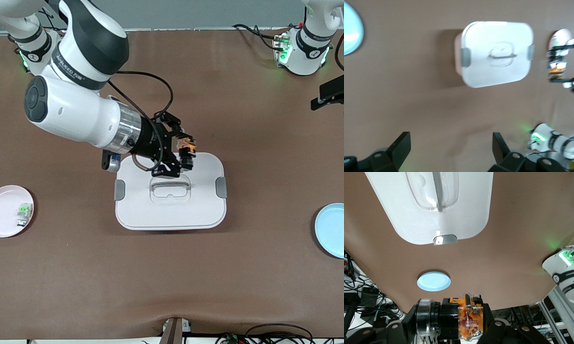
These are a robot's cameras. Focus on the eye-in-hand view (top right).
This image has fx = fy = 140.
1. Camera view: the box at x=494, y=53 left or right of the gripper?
Right!
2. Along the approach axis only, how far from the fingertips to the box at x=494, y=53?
Around 381 millimetres to go.
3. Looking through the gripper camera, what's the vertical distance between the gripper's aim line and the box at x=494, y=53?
158 millimetres up relative to the gripper axis.
